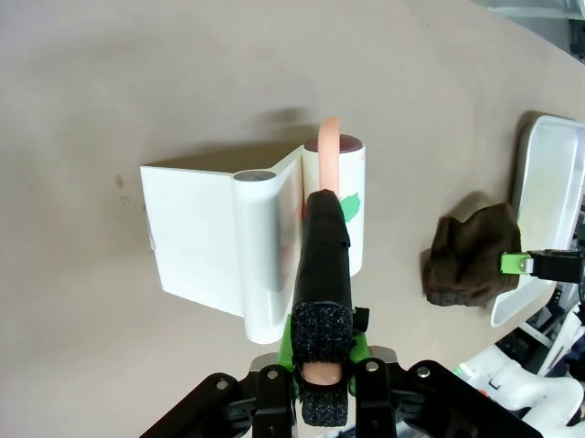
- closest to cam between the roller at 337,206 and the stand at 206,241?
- The roller.
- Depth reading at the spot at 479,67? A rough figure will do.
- 306 millimeters.
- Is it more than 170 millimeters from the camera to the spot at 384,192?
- Yes.
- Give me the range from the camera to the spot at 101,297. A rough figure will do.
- 237 millimeters.
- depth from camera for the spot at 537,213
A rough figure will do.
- 468 millimeters.
